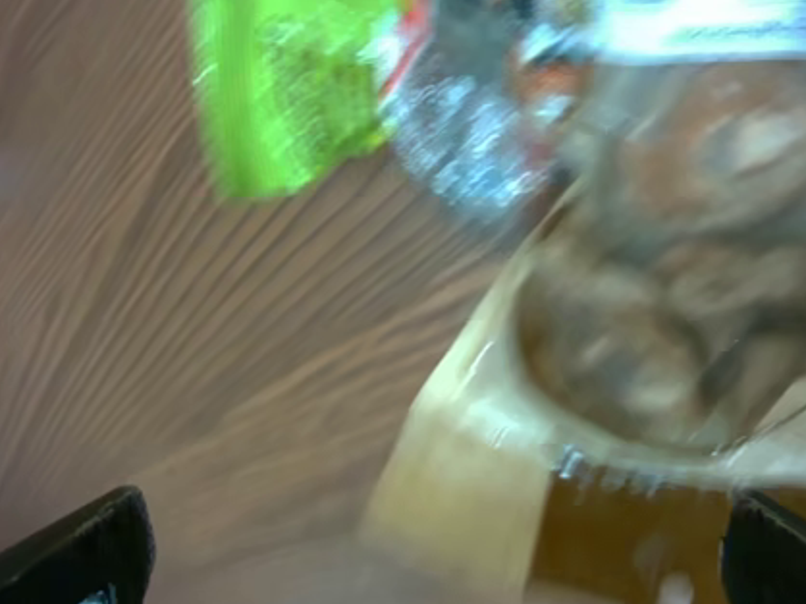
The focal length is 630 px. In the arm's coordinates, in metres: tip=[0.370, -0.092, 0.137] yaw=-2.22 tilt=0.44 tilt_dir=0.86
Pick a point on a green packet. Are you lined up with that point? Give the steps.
Green packet: at (292, 6)
Where the gripper would land: (610, 255)
Offset right in the picture ≈ -0.095 m
Offset up in the picture ≈ 0.075 m
Picture right, in the arm's axes = (cos(yaw), sin(yaw)) = (cos(-2.22), sin(-2.22)) = (-0.605, -0.797)
Picture up, in the arm's axes = (-sin(yaw), cos(yaw)) = (0.797, -0.605)
Move = offset right × picture right + offset up × picture up = -0.095 × (-0.605, -0.797) + 0.075 × (0.797, -0.605) = (0.117, 0.030) m
New position = tip + move = (0.370, -0.092) + (0.117, 0.030) = (0.487, -0.062) m
Distance to move = √(0.117² + 0.030²) = 0.121 m
Lined up (within 0.02 m)? 0.121 ≥ 0.02, so no
